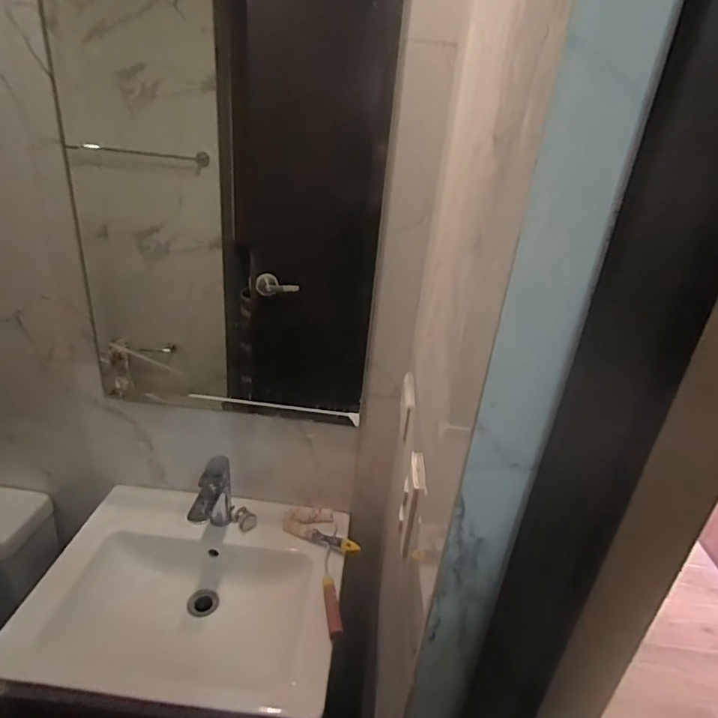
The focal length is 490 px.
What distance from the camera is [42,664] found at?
33.63 inches

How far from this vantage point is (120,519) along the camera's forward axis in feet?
3.515

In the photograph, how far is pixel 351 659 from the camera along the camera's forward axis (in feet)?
3.640

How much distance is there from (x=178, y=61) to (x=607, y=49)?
205.0 cm

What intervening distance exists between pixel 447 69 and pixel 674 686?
7.090ft

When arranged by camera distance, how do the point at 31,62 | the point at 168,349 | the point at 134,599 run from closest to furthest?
the point at 31,62 < the point at 134,599 < the point at 168,349

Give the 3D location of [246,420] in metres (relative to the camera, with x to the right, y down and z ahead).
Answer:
(-0.246, 0.133, 1.064)

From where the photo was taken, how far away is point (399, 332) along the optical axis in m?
0.945

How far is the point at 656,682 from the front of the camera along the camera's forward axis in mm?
1756

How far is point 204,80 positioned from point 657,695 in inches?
111.42

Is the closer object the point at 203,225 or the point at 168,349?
the point at 203,225

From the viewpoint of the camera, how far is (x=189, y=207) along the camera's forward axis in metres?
2.176

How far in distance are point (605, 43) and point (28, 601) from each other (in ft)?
3.633

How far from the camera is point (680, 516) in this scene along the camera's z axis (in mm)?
324

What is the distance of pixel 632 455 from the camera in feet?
1.025

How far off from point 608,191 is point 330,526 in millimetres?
964

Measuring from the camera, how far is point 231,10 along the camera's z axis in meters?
1.737

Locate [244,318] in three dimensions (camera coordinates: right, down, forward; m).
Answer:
(-0.589, -0.210, 2.512)

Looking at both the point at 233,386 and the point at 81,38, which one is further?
the point at 233,386

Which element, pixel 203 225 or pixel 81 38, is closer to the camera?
pixel 81 38

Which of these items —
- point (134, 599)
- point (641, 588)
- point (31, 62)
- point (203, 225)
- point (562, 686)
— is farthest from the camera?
point (203, 225)

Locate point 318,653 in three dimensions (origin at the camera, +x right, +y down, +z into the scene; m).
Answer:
(-0.084, 0.619, 1.024)

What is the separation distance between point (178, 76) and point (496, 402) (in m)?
2.073
